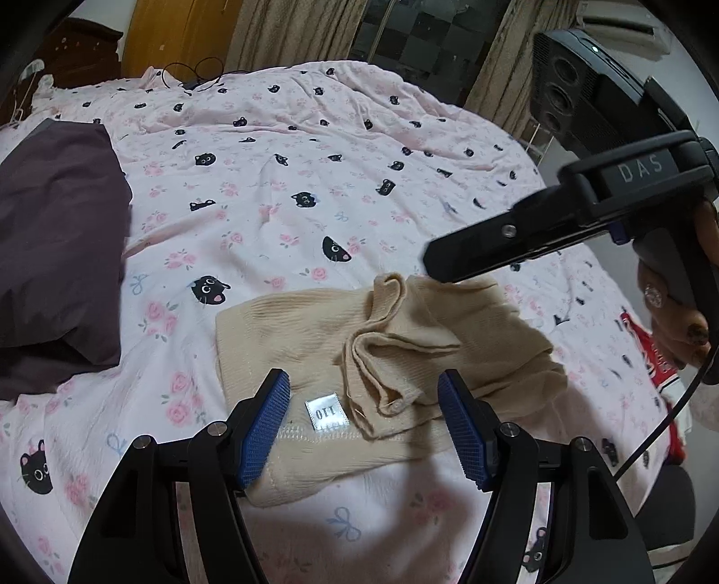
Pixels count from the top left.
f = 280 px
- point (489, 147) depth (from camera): 27 in.
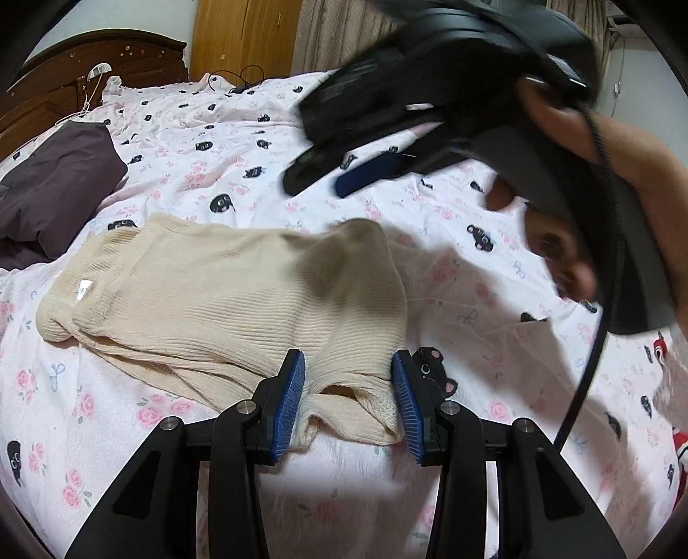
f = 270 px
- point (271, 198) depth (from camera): 10 in.
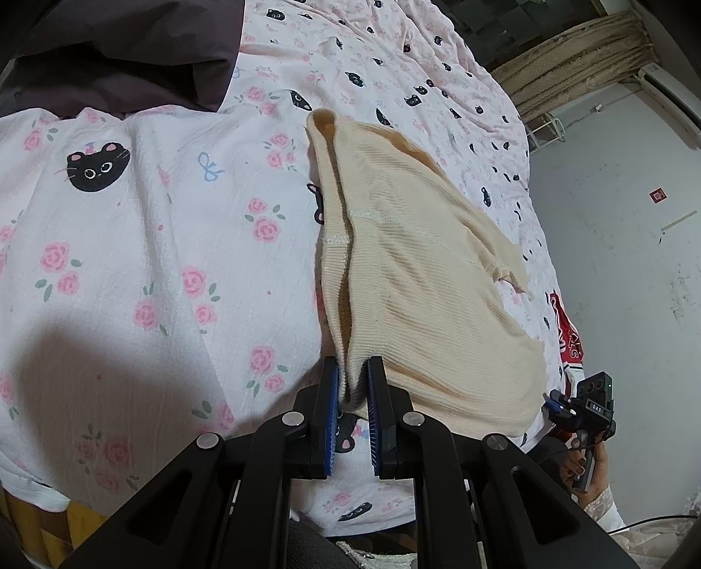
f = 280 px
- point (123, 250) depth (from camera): 3 in.
